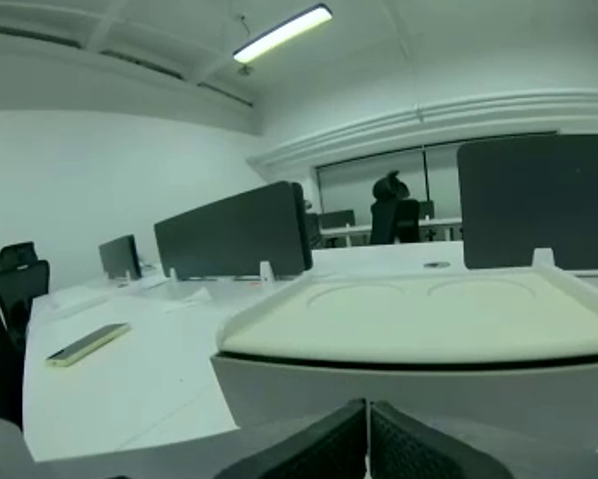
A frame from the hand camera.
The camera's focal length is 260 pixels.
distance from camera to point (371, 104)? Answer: Estimated at 3.278 m.
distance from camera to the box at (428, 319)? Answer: Estimated at 0.134 m.
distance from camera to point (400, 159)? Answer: Estimated at 3.436 m.
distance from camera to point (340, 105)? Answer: Estimated at 3.546 m.
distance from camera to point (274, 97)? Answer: Estimated at 4.205 m.
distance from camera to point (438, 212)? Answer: Estimated at 3.173 m.
